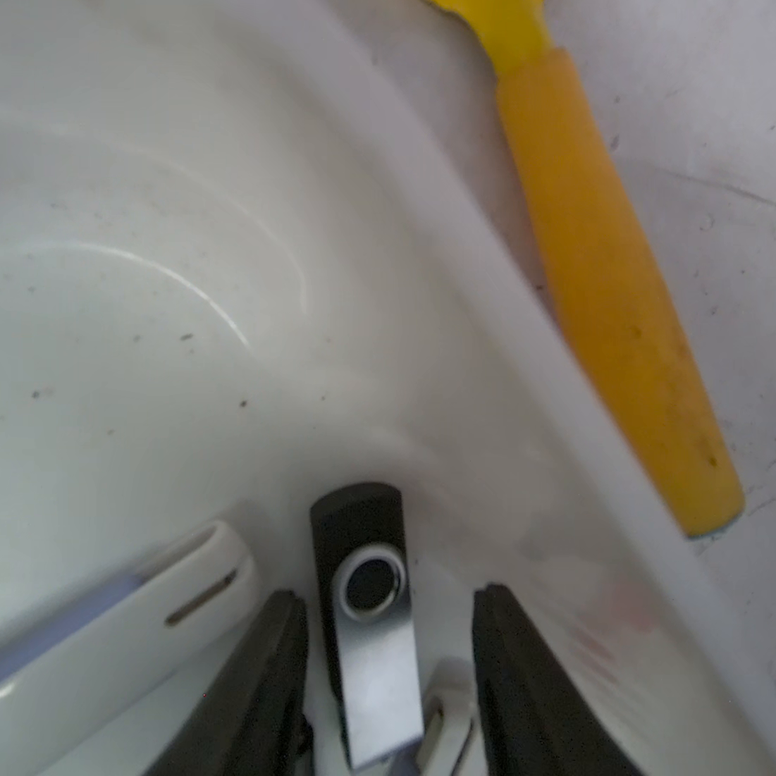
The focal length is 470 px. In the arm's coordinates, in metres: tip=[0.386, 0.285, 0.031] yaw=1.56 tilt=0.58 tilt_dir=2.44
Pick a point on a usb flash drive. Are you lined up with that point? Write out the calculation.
Usb flash drive: pixel (366, 612)
Going straight down, the gripper lands at: (385, 609)
Offset right in the image: about -0.004 m
Offset up in the image: about 0.000 m
Image right, in the arm's axes = (cos(yaw), sin(yaw)) = (cos(1.56), sin(1.56)) = (0.011, 1.000)
Image up, in the arm's axes = (-sin(yaw), cos(yaw)) = (-1.000, 0.011)
Move = offset right * image right + offset up * image up = -0.004 * (0.011, 1.000) + 0.000 * (-1.000, 0.011) = (0.000, -0.004) m
Target = tip + move = (0.386, 0.285) + (0.000, -0.004) = (0.386, 0.281) m
Distance to move = sqrt(0.000^2 + (-0.004)^2) = 0.004 m
Lined up (within 0.02 m)? 0.004 < 0.02, so yes
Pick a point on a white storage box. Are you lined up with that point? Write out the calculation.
White storage box: pixel (84, 222)
Going straight down, the gripper lands at: (385, 609)
Offset right in the image: about -0.053 m
Offset up in the image: about 0.069 m
Image right, in the arm's axes = (cos(yaw), sin(yaw)) = (cos(1.56), sin(1.56)) = (0.011, 1.000)
Image up, in the arm's axes = (-sin(yaw), cos(yaw)) = (-1.000, 0.011)
Move = offset right * image right + offset up * image up = -0.053 * (0.011, 1.000) + 0.069 * (-1.000, 0.011) = (-0.070, -0.052) m
Target = tip + move = (0.386, 0.285) + (-0.070, -0.052) = (0.316, 0.233) m
Distance to move = sqrt((-0.070)^2 + (-0.052)^2) = 0.087 m
Lined up (within 0.02 m)? 0.087 >= 0.02, so no
